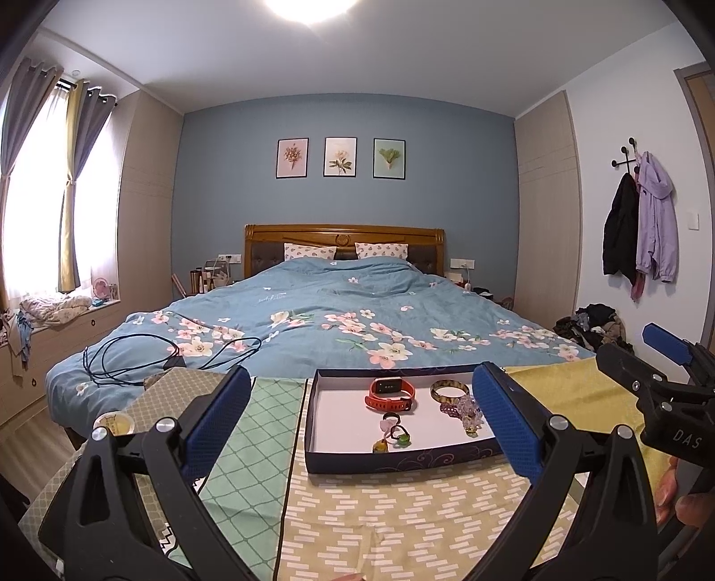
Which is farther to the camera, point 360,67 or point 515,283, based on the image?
point 515,283

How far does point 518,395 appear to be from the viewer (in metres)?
0.08

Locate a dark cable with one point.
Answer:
[134,357]

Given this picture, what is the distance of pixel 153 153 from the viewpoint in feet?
6.09

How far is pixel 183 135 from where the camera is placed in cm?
222.2

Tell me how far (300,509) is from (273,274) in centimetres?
181.8

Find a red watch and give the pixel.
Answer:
(391, 393)

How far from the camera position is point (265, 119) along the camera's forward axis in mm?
2253

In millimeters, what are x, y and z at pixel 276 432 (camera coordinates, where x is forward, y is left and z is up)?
(287, 101, -174)

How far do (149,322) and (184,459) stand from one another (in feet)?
3.49

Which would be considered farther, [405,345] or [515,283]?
[515,283]

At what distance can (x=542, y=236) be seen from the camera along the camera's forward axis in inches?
82.65

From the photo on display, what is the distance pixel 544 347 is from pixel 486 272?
191.8 cm

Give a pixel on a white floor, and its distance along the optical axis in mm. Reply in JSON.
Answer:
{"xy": [340, 421], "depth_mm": 324}

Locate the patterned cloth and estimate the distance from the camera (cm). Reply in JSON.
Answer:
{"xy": [393, 523], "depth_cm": 16.9}

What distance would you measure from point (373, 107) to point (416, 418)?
8.991 feet

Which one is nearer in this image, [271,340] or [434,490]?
[434,490]

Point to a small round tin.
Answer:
(115, 424)

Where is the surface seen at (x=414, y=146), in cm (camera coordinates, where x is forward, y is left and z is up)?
(234.0, -51.0, 134.2)

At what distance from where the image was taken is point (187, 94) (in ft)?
5.86

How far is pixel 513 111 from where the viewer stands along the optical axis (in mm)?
2134

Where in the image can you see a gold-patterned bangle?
(449,389)

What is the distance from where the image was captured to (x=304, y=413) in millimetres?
337
